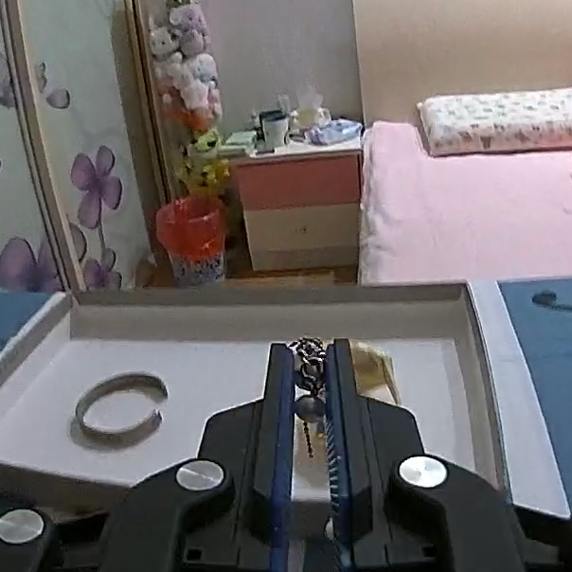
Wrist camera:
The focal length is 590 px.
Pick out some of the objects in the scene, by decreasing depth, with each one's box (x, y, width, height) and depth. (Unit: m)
1. nightstand: [233, 139, 129, 133], 2.099 m
2. red trash bin: [155, 196, 71, 91], 2.061 m
3. silver bangle bracelet: [73, 373, 95, 74], 0.385 m

